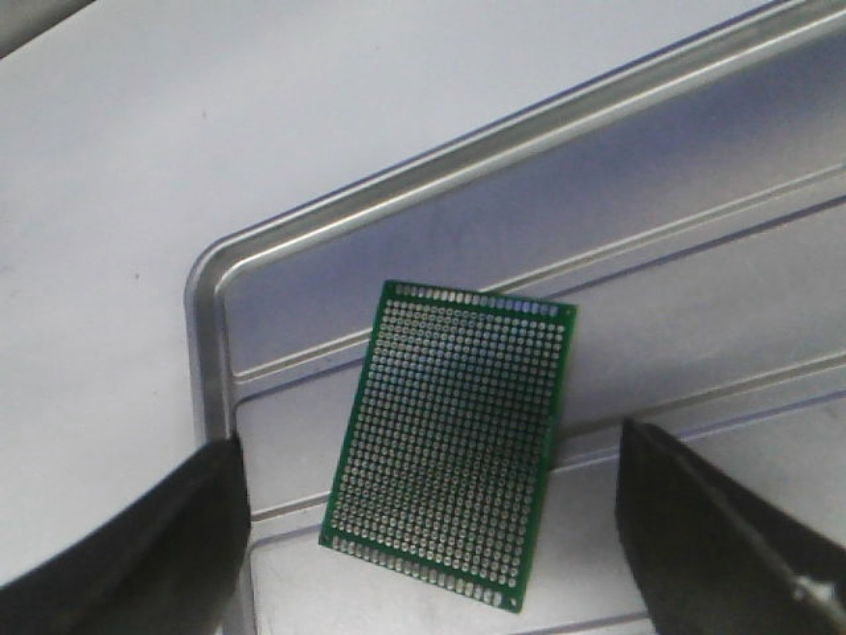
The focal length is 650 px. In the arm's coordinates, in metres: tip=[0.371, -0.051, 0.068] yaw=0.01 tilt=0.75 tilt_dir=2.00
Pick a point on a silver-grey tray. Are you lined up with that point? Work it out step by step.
Silver-grey tray: at (665, 197)
Where the gripper would land if lowered straight down: (522, 491)
Gap right in the image: about 0.046 m
Gap up in the image: about 0.078 m
Image right, in the arm's axes = (cos(yaw), sin(yaw)) = (cos(0.01), sin(0.01)) = (1.000, 0.010)
Image up, in the arm's axes = (-sin(yaw), cos(yaw)) = (-0.010, 1.000)
Move = gap right * image right + gap up * image up = 0.046 * (1.000, 0.010) + 0.078 * (-0.010, 1.000) = (0.045, 0.078) m
Target = tip + move = (0.371, -0.051) + (0.045, 0.078) = (0.416, 0.027) m
Length of the move = sqrt(0.045^2 + 0.078^2) = 0.090 m
Lined up (within 0.02 m)? 0.090 >= 0.02, so no
